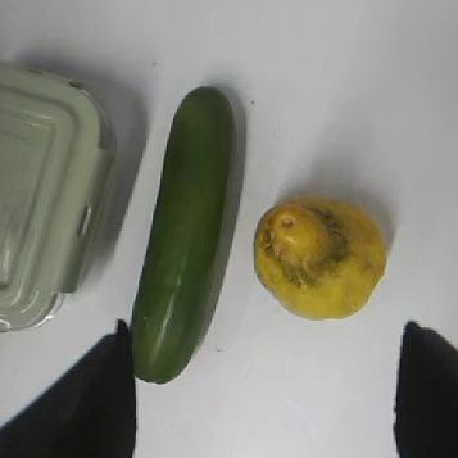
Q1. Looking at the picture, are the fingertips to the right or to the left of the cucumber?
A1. Right

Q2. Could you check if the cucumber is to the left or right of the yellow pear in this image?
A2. Left

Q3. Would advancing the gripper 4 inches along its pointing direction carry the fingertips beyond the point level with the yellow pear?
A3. No

